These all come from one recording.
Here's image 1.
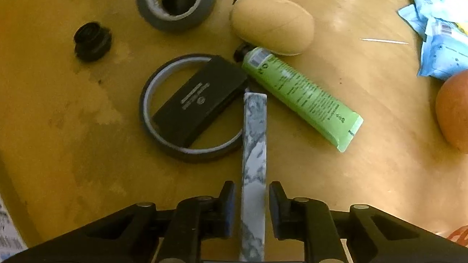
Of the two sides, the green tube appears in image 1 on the right.
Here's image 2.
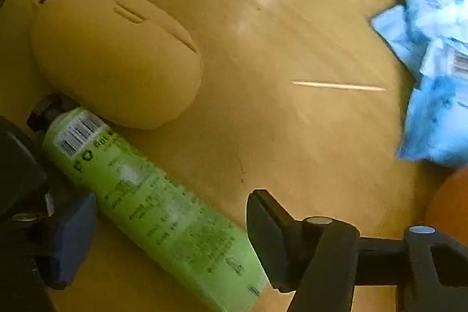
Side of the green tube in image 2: left.
